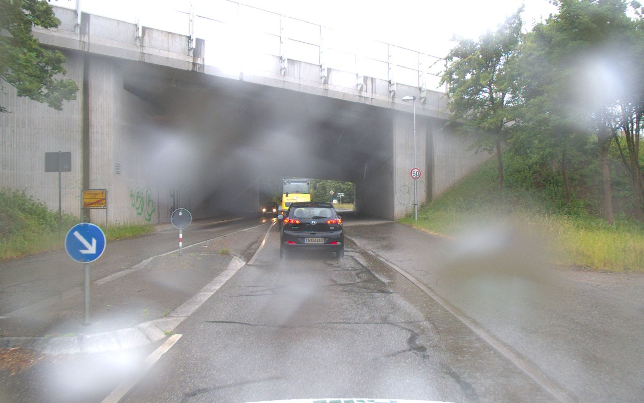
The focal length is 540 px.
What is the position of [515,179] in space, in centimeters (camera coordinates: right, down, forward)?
(1134, -107, 3269)

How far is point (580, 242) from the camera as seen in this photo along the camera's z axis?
13.4 meters

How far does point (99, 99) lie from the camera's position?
2451cm

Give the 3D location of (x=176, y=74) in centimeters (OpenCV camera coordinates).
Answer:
(-746, -585, 2687)

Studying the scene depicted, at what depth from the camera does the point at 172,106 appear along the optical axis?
32.7 m

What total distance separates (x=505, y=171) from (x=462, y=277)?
26.0 meters

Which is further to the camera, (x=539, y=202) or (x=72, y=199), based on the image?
(x=539, y=202)

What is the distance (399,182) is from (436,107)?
5335 millimetres

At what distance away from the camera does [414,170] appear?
28.4m

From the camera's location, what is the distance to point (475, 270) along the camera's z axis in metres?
11.4

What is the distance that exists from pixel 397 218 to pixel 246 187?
1331 inches

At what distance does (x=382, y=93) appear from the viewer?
32649 millimetres

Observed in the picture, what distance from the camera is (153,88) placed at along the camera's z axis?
1108 inches

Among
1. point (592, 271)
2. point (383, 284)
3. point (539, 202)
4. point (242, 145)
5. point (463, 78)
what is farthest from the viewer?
point (242, 145)

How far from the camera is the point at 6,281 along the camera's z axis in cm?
557

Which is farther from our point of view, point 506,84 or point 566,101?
point 506,84

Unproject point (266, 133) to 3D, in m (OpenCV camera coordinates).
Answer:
(-4.83, -4.89, 42.98)

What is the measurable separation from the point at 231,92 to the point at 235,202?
1121 inches

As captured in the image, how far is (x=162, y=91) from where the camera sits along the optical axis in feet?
93.8

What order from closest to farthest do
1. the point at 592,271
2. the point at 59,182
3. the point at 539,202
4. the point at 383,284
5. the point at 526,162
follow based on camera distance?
the point at 383,284
the point at 592,271
the point at 59,182
the point at 539,202
the point at 526,162

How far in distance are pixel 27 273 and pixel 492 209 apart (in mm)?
23541

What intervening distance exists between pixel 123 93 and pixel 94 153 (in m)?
3.46
